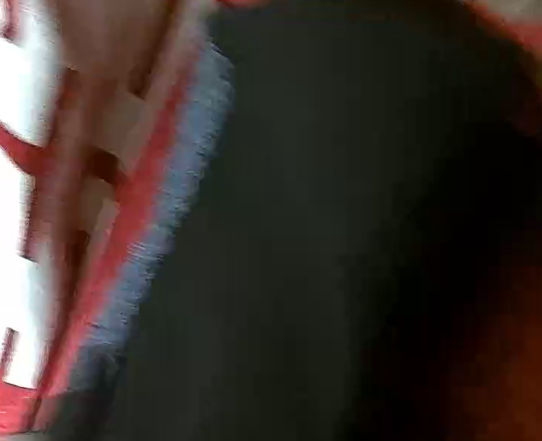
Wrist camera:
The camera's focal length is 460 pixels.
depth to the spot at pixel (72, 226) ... 276 mm
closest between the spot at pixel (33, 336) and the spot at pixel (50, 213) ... the spot at pixel (50, 213)
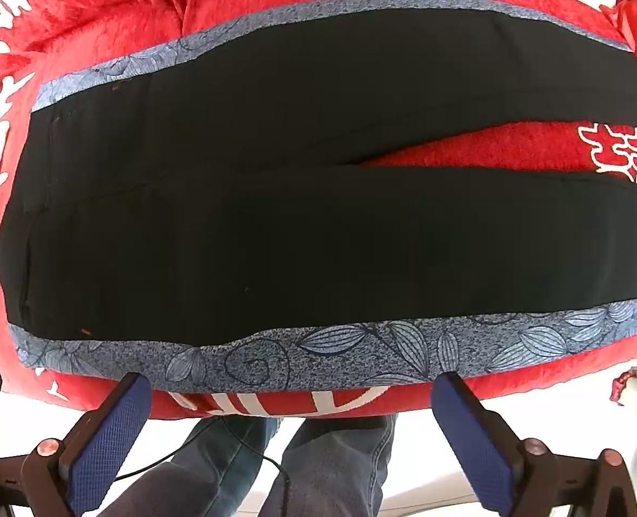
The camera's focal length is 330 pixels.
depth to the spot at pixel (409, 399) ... 263 mm
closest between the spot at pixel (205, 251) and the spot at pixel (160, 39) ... the spot at pixel (205, 251)
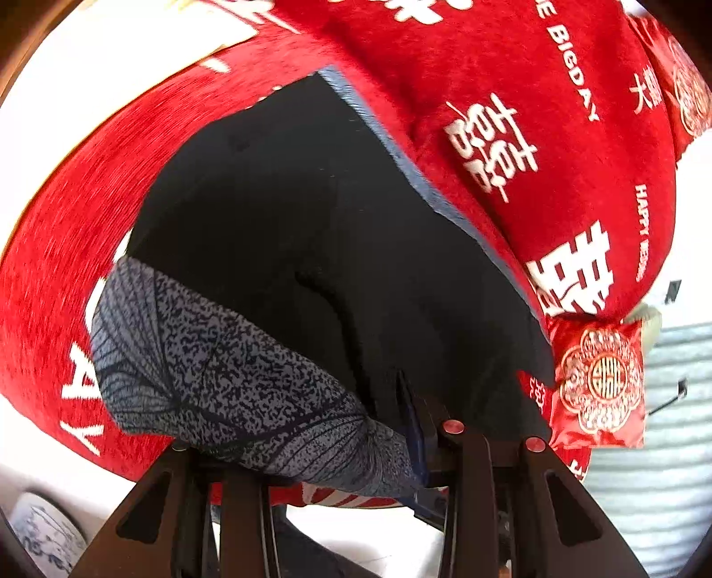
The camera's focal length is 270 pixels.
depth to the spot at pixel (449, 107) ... 297 mm
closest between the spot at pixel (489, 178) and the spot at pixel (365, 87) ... the spot at pixel (365, 87)
